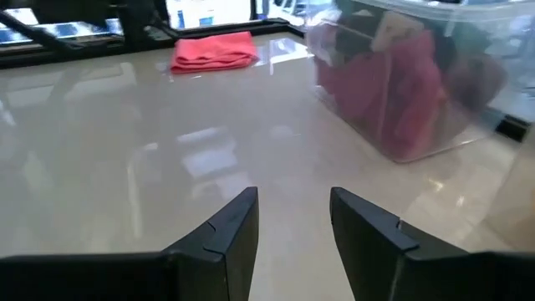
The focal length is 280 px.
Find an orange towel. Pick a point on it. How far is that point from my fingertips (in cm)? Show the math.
Where the fingertips would meet: at (299, 200), depth ~ 10.9 cm
Orange towel: at (226, 51), depth ~ 54.4 cm
Forward = object depth - fingertip depth = 54.4 - 10.9 = 43.5 cm
Right of the fingertips ~ -10.2 cm
Down from the fingertips ~ -21.8 cm
Distance = sqrt(forward**2 + right**2 + down**2) = sqrt(43.5**2 + (-10.2)**2 + (-21.8)**2) = 49.7 cm
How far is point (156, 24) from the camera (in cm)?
61.7
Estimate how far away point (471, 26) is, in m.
0.215
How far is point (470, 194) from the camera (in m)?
0.259
